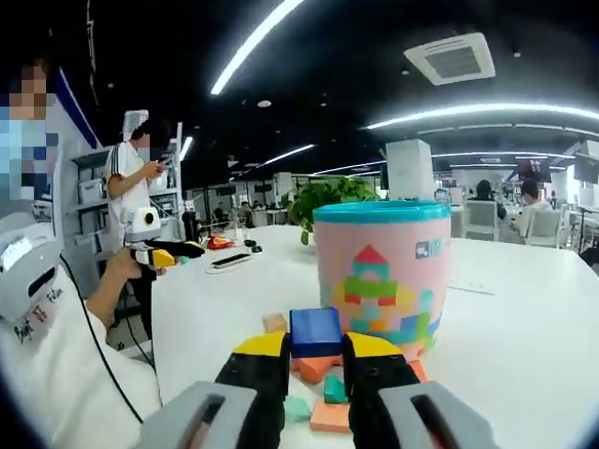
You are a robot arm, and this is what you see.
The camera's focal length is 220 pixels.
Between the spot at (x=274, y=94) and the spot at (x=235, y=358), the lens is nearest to the spot at (x=235, y=358).
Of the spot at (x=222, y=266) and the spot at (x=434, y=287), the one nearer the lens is the spot at (x=434, y=287).
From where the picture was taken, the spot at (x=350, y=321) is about 23.9 cm away.
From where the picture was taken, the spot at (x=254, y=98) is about 306.3 cm away.
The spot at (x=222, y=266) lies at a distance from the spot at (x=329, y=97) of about 339.0 cm.
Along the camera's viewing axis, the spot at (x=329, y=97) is 313.9 cm out.
